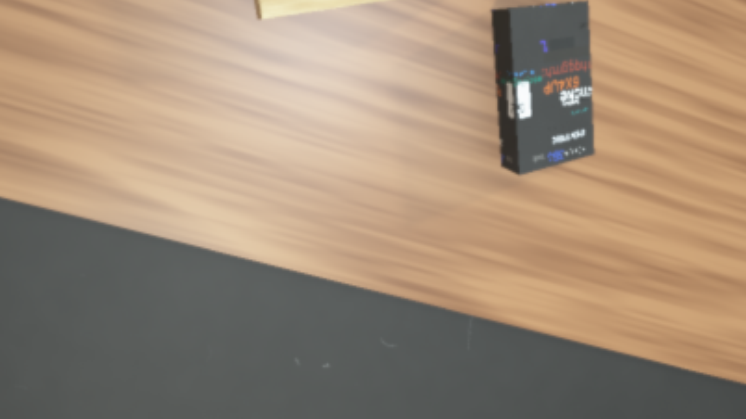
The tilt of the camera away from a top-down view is 16°.
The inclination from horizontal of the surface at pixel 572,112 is 28°.
